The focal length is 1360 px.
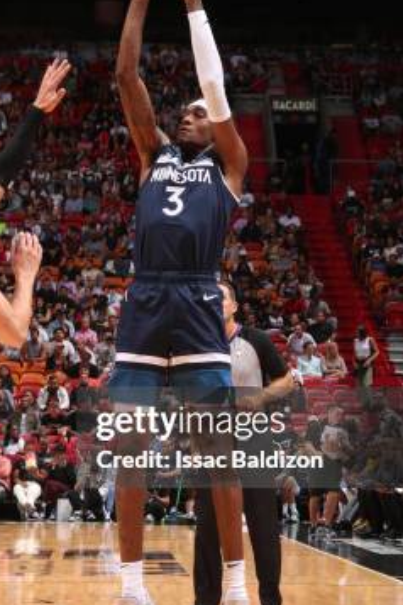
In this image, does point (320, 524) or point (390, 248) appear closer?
point (320, 524)

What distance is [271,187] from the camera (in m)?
26.8

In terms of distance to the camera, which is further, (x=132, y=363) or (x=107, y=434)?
(x=107, y=434)

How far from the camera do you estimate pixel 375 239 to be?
24.7m

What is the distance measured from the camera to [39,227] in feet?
77.4

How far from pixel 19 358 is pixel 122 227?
170 inches

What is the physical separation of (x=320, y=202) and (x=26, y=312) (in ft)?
74.5

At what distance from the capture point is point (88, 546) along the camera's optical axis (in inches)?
526

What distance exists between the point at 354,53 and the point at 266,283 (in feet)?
36.2

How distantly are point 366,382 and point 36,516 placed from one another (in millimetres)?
5238

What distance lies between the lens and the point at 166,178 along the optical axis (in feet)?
18.7

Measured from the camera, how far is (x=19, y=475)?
1708 centimetres

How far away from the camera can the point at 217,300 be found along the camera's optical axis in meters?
5.63

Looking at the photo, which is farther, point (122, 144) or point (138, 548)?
point (122, 144)

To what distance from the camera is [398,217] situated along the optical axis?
2524cm

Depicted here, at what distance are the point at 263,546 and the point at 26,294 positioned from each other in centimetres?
332

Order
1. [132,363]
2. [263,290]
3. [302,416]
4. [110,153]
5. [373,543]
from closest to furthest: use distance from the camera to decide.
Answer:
1. [132,363]
2. [373,543]
3. [302,416]
4. [263,290]
5. [110,153]

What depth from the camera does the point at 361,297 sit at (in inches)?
955

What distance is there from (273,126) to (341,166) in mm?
2098

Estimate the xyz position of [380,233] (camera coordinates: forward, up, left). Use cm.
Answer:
(2489, 127, -326)

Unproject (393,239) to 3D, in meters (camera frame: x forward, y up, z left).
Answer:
(24.67, 1.13, -3.47)

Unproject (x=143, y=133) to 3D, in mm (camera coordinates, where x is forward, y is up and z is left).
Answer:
(5782, 723, 249)

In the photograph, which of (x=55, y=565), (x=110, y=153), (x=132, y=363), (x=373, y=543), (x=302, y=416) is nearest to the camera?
(x=132, y=363)
